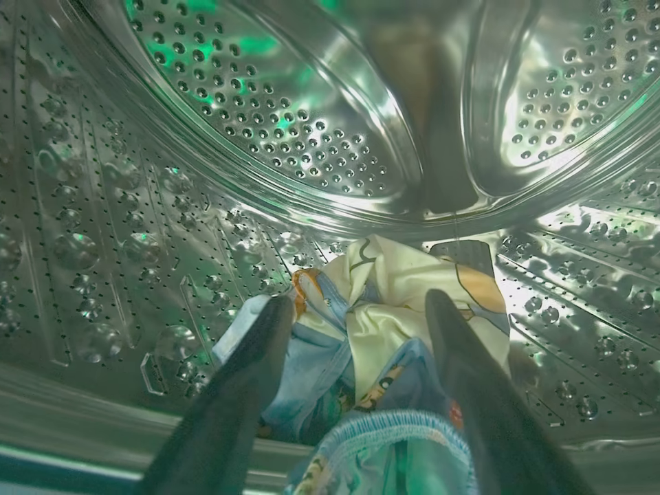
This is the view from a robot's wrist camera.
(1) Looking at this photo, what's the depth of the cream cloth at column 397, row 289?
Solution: 25.1 cm
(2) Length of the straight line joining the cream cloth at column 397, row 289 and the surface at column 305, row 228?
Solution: 16.0 cm
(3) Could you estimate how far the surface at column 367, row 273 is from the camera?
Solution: 24.4 cm
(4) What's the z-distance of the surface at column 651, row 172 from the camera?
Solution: 24.1 cm
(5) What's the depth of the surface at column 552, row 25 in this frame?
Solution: 21.9 cm
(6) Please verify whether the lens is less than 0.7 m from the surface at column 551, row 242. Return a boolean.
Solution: True
